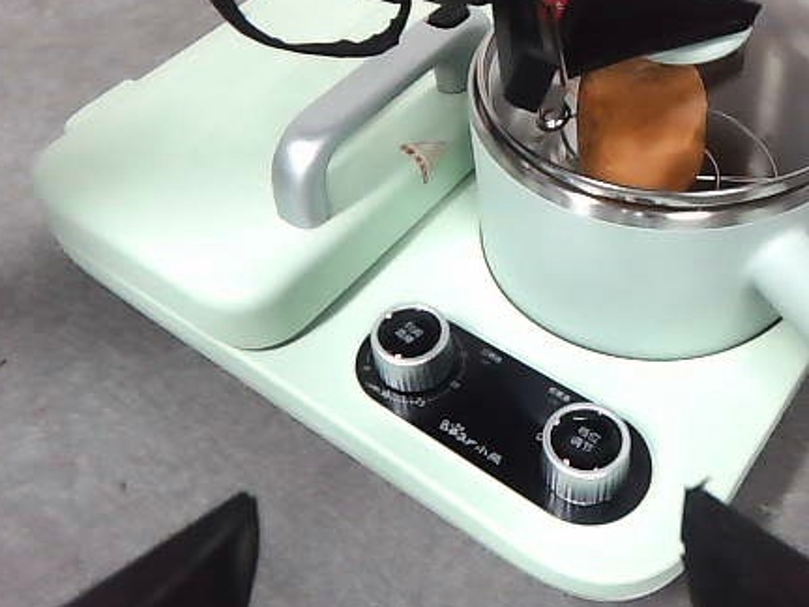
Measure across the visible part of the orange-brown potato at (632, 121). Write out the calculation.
Actual span ≈ 5.2 cm
Opposite edges: (577, 117), (706, 127)
Span in the image = √((706 - 577)² + (127 - 117)²) = 129 px
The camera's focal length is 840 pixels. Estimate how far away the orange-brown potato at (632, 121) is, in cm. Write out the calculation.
Distance from the camera = focal length × actual span / span in the image = 840 × 5.2 / 129 = 33.9 cm
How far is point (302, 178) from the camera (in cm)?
35.3
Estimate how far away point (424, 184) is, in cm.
40.0
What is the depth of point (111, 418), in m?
0.418
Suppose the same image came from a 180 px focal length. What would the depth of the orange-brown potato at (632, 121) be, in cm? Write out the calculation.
Distance from the camera = focal length × actual span / span in the image = 180 × 5.2 / 129 = 7.3 cm
